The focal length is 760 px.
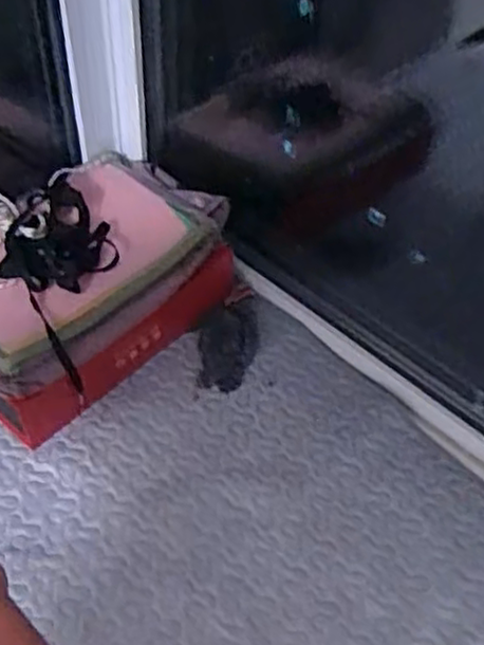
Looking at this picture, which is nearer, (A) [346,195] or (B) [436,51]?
(A) [346,195]

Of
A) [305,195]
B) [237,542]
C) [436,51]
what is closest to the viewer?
[237,542]

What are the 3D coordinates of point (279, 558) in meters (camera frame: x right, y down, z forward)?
(0.040, 0.253, 0.802)

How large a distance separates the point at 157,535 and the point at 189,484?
0.072 m

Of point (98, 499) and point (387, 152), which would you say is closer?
point (98, 499)

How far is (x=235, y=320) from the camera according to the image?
0.998 meters

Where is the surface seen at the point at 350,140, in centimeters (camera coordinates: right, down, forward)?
(15.7, -26.3, 111.2)

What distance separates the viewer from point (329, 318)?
1.011 meters

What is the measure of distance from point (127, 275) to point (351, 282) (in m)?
0.312

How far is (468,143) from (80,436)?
79.0cm

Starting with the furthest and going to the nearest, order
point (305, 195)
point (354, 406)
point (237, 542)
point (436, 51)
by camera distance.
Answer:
point (436, 51) > point (305, 195) > point (354, 406) > point (237, 542)

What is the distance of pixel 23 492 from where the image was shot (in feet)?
2.788

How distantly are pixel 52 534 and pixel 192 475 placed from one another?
0.546ft

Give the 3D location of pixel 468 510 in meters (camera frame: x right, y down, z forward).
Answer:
(0.253, 0.210, 0.839)

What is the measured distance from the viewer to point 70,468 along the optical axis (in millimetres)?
867

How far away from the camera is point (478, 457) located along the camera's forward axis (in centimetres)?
86.7

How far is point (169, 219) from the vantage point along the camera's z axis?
0.985 metres

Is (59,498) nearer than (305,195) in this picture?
Yes

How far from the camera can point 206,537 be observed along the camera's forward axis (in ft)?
2.661

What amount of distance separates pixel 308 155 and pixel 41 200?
374 mm

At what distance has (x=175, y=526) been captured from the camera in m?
0.821

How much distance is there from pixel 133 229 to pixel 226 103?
27.5cm

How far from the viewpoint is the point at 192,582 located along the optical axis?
77.7cm
